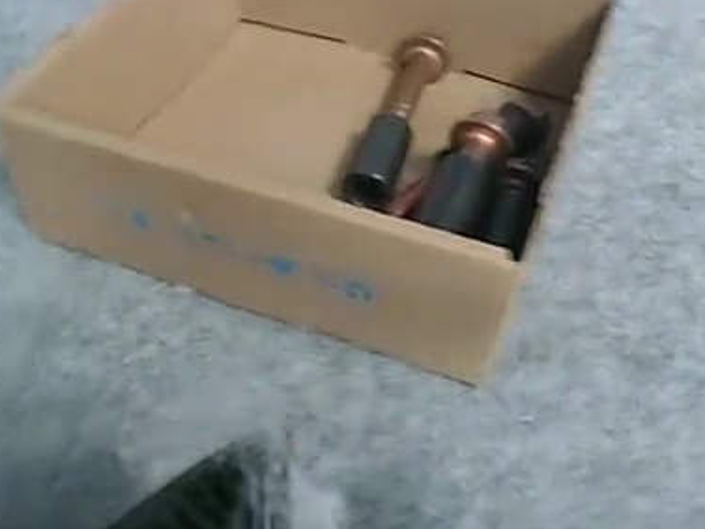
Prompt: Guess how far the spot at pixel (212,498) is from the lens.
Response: 0.105 m from the camera.

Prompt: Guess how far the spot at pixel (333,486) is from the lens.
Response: 0.215 m from the camera.

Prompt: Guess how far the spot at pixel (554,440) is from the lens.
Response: 0.231 m from the camera.

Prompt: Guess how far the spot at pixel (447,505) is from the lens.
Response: 0.214 m from the camera.

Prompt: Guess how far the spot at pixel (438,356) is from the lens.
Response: 0.246 m from the camera.

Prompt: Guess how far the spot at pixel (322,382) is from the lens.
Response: 0.238 m from the camera.

